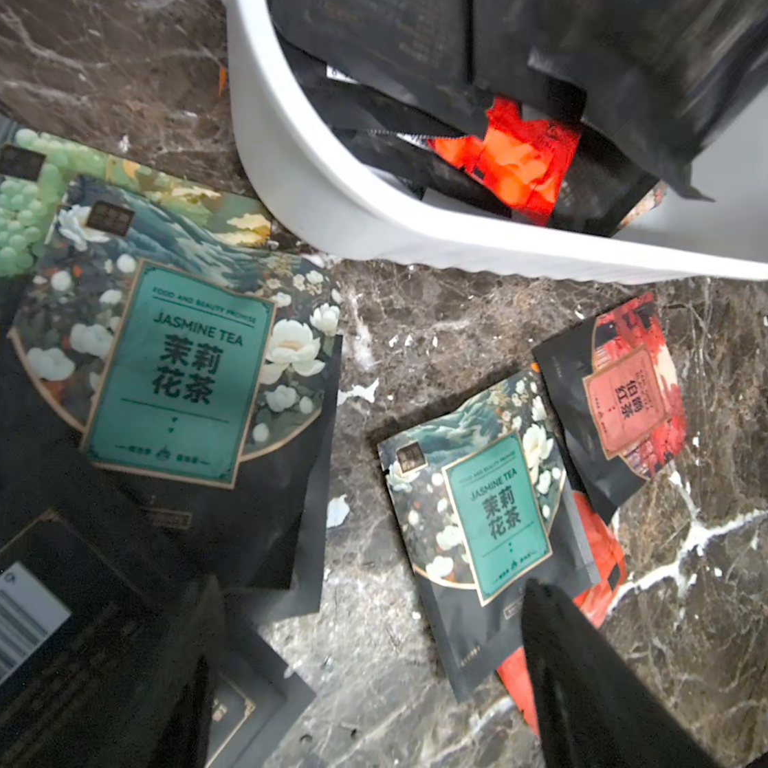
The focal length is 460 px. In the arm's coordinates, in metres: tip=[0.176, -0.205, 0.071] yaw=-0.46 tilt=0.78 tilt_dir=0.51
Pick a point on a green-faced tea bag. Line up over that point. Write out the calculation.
Green-faced tea bag: pixel (474, 468)
Where the gripper would land: (309, 552)
Error right in the picture ≈ 0.068 m
Error up in the picture ≈ 0.018 m
Picture right, in the arm's axes = (cos(yaw), sin(yaw)) = (cos(-0.46), sin(-0.46)) = (0.896, -0.444)
Picture up, in the arm's axes = (-sin(yaw), cos(yaw)) = (0.444, 0.896)
Move = error right × picture right + error up × picture up = 0.068 × (0.896, -0.444) + 0.018 × (0.444, 0.896) = (0.069, -0.014) m
Goal = tip + move = (0.176, -0.205) + (0.069, -0.014) = (0.245, -0.219) m
Distance to move = √(0.069² + (-0.014)²) = 0.070 m
Already lined up (within 0.02 m)? 0.070 ≥ 0.02, so no
